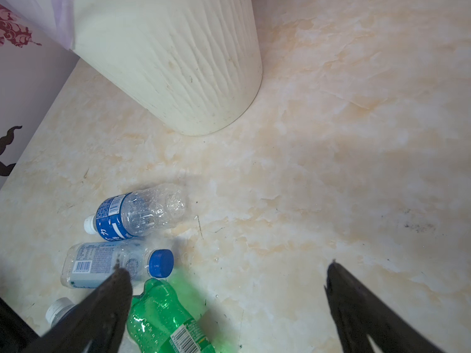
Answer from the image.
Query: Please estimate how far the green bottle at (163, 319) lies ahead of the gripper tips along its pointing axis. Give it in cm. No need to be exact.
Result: 7cm
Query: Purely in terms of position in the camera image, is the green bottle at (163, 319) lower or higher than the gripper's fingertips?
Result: lower
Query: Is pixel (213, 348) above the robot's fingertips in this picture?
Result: no
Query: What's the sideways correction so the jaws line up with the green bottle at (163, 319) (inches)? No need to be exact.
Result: 3in to the left
